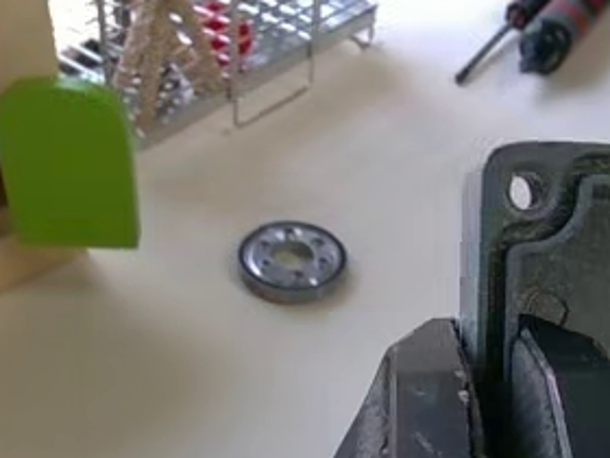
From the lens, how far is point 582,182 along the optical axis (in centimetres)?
9.3

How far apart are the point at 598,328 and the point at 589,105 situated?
42.8 centimetres

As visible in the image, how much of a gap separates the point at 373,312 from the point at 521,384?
27.7 cm

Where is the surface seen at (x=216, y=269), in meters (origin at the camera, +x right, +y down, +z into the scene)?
(-0.037, 0.017, 0.372)

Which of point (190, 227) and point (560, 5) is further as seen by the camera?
point (560, 5)

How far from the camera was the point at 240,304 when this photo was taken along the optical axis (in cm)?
35.7

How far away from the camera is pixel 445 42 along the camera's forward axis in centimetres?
54.6

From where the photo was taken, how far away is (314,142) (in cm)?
45.1

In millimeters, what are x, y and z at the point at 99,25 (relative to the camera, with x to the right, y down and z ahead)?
(-84, -84, 370)

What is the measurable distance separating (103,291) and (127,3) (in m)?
0.121

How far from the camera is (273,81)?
1.613 ft

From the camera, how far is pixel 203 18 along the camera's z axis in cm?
42.3

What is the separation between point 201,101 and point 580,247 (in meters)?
0.344

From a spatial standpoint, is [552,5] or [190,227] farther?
[552,5]

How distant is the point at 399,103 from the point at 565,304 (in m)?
0.392

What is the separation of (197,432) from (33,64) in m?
0.139

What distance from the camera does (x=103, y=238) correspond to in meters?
0.338

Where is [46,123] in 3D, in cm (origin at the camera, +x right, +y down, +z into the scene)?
(-8.8, -3.6, 30.9)

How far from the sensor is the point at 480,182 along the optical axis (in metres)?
0.093

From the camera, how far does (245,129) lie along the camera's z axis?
1.491 feet
